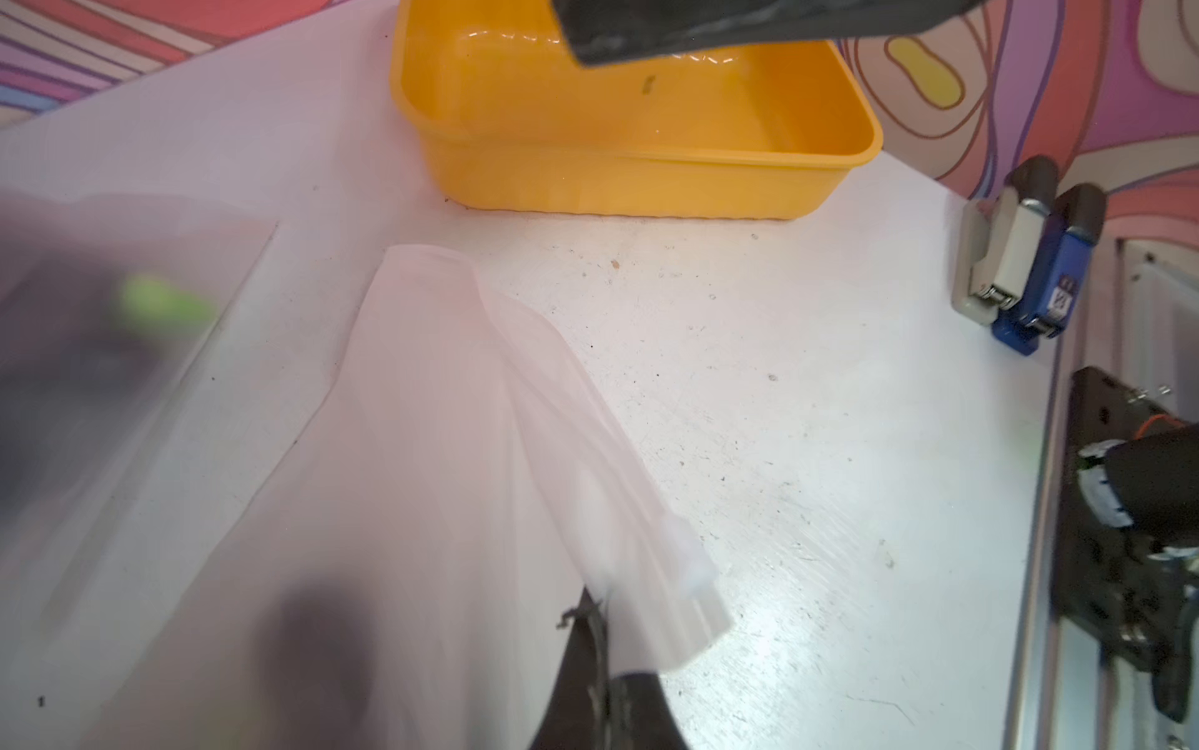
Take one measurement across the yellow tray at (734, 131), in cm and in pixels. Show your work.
Actual size ~ 34.3 cm
Edges: (394, 98), (877, 121)
Size in the image = sqrt((877 - 394)**2 + (121 - 98)**2) = 484 px
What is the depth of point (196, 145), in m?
0.305
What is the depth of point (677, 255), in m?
0.327
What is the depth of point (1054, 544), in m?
0.265
